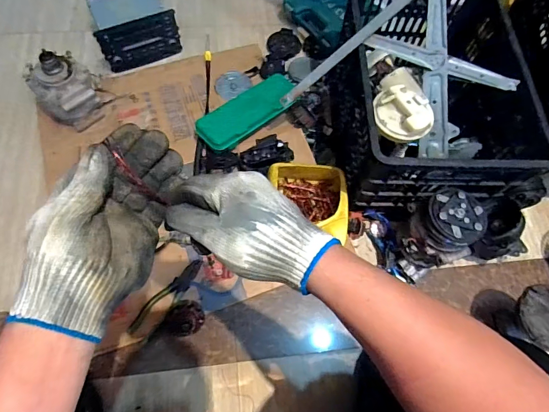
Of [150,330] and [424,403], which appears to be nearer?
[424,403]

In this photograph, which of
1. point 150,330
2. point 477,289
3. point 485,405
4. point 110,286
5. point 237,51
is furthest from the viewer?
point 237,51

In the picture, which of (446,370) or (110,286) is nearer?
(446,370)

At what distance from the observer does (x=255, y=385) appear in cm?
74.7

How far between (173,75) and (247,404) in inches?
33.39

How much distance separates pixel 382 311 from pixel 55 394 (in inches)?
9.13

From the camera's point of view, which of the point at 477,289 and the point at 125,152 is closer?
the point at 125,152

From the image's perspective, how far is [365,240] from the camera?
87.9cm

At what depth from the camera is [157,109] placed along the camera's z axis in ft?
3.296

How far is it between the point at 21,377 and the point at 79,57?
105.2cm

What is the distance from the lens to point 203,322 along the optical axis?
76.5 cm

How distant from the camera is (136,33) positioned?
3.225 ft

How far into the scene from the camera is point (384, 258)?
0.841 meters

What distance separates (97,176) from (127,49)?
0.853 metres

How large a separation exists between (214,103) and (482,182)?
2.207 ft

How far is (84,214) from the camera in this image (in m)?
0.267

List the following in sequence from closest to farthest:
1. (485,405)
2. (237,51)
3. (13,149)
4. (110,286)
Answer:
(485,405), (110,286), (13,149), (237,51)

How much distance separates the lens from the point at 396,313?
10.47 inches

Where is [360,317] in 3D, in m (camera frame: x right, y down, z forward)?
(0.062, 0.081, 0.271)

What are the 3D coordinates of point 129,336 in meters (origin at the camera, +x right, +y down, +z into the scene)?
(-0.294, 0.264, 0.756)

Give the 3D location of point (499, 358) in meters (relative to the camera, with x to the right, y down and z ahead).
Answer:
(0.153, 0.104, 0.254)

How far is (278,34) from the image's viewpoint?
110.5 cm

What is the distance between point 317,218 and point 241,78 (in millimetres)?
466
